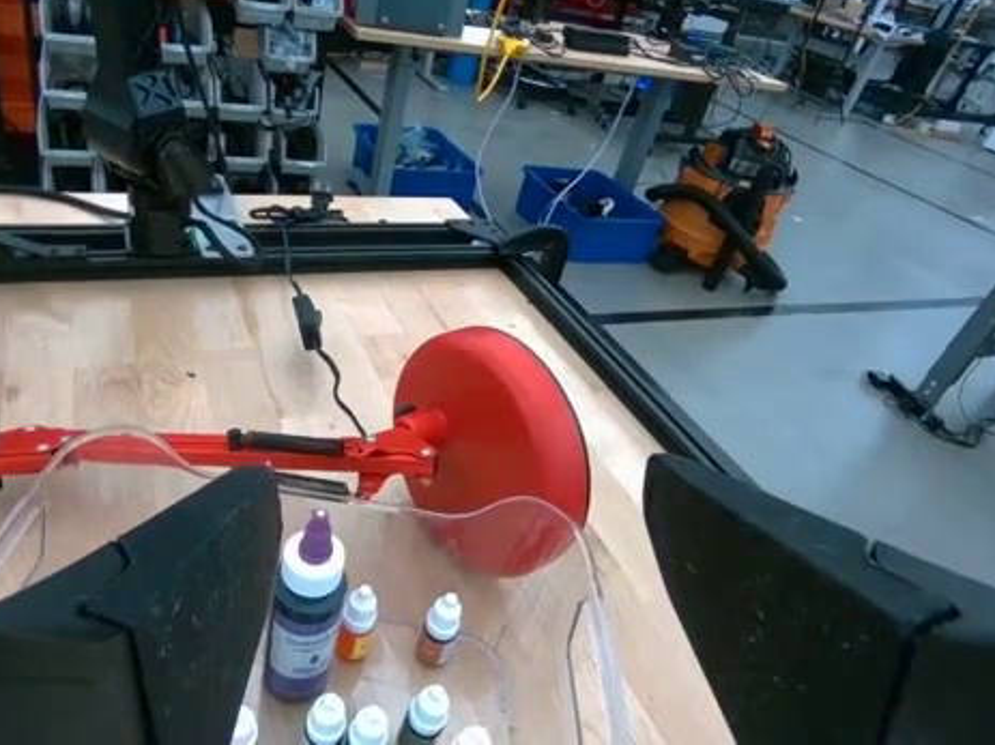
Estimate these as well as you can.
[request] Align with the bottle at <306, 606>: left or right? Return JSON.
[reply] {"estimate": "left"}
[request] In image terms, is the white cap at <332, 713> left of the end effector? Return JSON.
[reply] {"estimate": true}
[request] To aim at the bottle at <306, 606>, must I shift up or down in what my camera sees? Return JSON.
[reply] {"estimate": "down"}
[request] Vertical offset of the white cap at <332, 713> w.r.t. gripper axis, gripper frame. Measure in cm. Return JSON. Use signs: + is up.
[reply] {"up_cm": -20.4}
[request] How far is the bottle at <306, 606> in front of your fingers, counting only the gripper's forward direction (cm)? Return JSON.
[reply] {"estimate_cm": 15.4}
